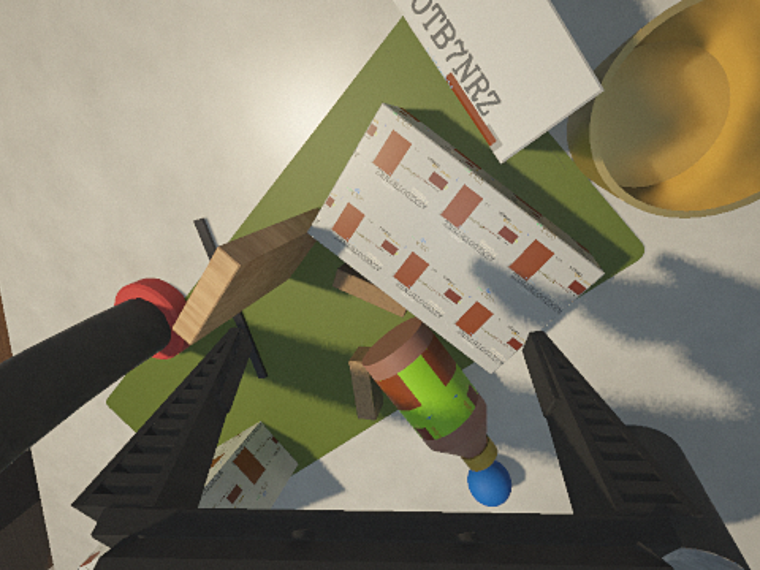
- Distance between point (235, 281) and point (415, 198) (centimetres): 12.0
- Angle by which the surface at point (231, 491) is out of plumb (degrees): 0
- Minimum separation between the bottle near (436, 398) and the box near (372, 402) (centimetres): 0.5
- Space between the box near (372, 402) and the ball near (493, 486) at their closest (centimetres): 9.9
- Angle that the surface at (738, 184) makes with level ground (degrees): 89
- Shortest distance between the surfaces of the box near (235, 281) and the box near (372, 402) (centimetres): 9.1
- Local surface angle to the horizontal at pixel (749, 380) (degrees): 0
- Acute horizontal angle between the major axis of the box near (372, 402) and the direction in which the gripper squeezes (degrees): 83
